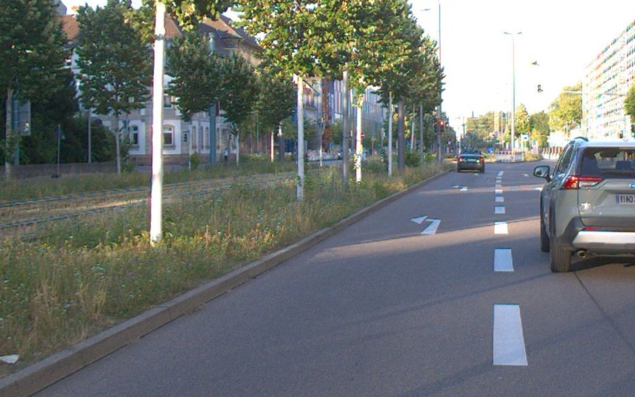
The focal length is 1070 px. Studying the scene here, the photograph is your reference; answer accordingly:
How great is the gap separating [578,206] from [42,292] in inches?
239

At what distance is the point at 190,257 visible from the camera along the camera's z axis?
1242cm

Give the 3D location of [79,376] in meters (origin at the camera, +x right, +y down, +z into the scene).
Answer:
(-1.53, 1.10, 7.24)

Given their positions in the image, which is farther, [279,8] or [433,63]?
[433,63]

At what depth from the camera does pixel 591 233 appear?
11.8 metres

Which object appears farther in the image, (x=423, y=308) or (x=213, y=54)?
(x=213, y=54)

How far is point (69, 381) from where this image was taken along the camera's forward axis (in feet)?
23.3

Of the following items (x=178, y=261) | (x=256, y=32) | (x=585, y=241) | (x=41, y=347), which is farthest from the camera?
(x=256, y=32)

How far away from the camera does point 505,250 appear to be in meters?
15.7

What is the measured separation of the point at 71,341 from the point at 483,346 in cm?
306

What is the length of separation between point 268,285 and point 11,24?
24.9 m

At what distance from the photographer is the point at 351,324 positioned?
9234 mm

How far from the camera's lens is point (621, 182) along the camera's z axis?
11773 mm

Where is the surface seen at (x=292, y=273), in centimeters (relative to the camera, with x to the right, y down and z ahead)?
(-29, 85, 1302)

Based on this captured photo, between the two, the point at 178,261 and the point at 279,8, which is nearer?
the point at 178,261

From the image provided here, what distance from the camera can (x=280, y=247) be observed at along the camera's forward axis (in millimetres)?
15197

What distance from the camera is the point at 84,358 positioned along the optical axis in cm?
761

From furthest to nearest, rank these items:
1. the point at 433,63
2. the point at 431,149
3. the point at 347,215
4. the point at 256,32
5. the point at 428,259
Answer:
1. the point at 431,149
2. the point at 433,63
3. the point at 256,32
4. the point at 347,215
5. the point at 428,259

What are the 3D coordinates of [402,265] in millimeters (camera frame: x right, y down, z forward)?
(1101, 825, 13890)

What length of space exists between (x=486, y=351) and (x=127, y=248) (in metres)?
5.69

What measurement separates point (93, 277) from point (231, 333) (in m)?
1.32

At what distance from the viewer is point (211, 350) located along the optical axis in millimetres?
8140

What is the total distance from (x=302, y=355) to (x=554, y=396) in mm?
2046
